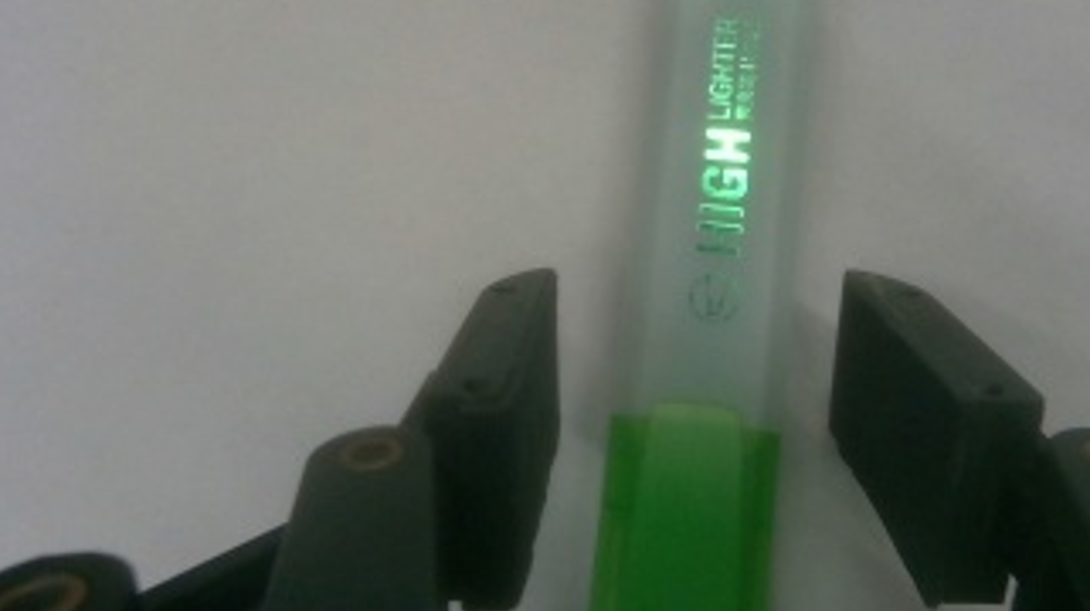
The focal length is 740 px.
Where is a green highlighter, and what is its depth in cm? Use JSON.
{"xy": [694, 453], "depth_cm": 9.8}
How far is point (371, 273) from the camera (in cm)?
12.2
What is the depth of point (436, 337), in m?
0.119
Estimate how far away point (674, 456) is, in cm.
9.9
